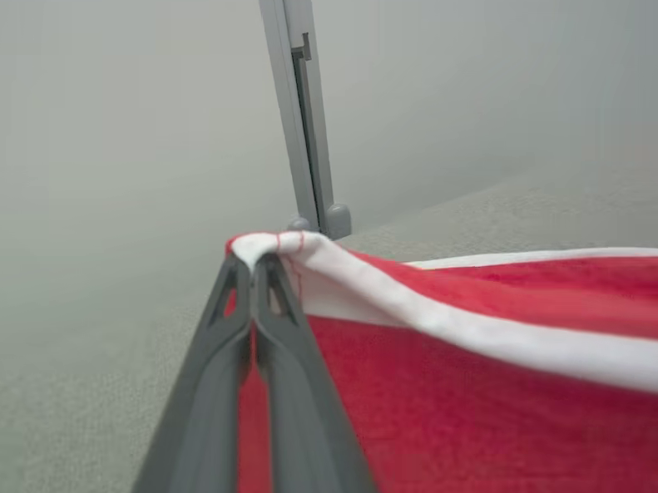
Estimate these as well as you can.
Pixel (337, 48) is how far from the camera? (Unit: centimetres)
56.7 centimetres
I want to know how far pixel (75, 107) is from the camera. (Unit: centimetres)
45.3 centimetres
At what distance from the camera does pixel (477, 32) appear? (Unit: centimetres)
63.9 centimetres
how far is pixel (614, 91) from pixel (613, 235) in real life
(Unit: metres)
0.648 metres
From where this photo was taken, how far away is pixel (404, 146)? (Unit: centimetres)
68.7 centimetres
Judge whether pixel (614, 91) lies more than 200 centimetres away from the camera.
no
